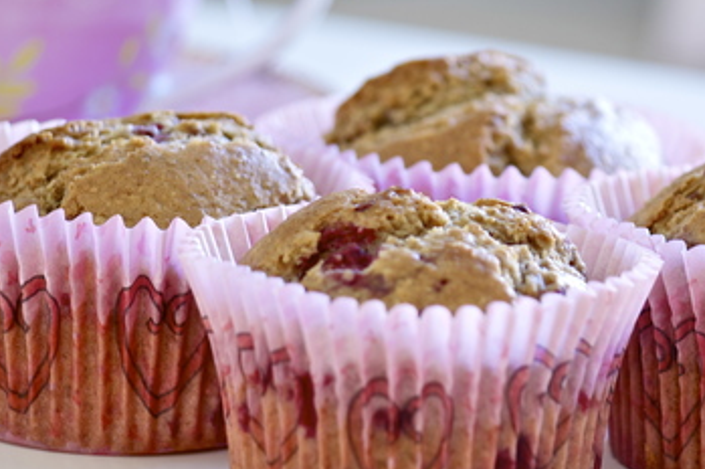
[INFO] depth of the muffin at (417,366): 15.5 inches
